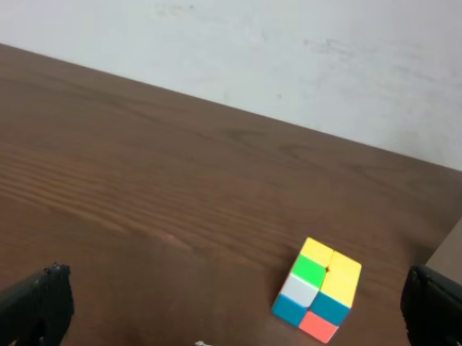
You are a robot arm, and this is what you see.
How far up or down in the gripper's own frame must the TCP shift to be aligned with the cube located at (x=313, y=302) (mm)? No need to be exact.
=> 138mm down
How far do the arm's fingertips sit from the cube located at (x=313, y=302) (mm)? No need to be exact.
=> 190mm
